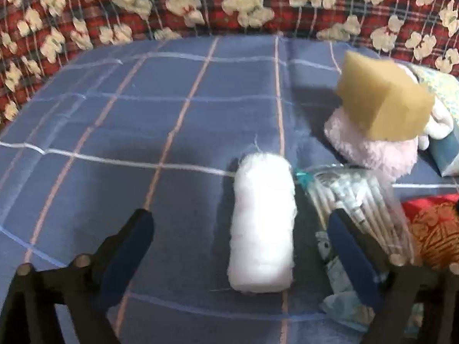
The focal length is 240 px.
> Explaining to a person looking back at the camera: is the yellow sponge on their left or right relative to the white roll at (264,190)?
left
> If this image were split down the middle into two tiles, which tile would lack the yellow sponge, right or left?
left
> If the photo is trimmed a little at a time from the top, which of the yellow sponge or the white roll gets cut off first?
the yellow sponge
